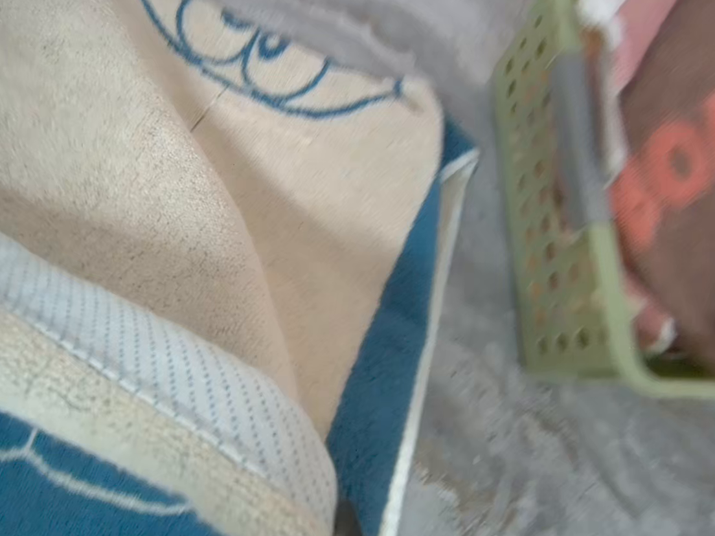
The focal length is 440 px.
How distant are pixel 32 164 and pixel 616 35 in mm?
240

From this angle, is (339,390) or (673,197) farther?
(673,197)

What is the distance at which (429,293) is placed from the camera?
20.5cm

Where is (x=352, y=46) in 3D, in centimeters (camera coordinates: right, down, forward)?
(-0.5, -13.4, 28.7)

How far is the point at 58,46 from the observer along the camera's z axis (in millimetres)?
189

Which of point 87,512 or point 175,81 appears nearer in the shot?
point 87,512

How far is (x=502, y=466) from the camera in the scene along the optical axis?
23.9cm

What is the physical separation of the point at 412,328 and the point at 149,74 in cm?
16.5

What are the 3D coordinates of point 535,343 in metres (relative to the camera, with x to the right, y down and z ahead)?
(0.095, 0.039, 0.244)

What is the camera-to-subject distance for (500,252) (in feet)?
0.894

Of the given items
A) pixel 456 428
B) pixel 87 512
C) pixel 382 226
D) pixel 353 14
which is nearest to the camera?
pixel 87 512

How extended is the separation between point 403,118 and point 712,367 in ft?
0.621

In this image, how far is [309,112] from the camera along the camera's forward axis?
233 mm

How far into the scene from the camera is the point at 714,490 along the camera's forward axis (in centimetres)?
26.6

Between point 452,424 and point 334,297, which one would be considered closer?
point 334,297

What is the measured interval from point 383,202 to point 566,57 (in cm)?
10.2

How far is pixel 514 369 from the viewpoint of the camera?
0.837 feet

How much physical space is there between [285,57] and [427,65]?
0.333 ft

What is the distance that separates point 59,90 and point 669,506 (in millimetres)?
370

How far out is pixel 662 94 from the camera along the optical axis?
0.215 metres

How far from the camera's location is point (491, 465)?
0.238m

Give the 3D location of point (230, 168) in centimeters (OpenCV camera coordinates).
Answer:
(-6.3, -4.5, 20.9)

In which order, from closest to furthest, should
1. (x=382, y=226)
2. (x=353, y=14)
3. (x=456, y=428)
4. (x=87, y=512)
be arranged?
(x=87, y=512) → (x=382, y=226) → (x=456, y=428) → (x=353, y=14)
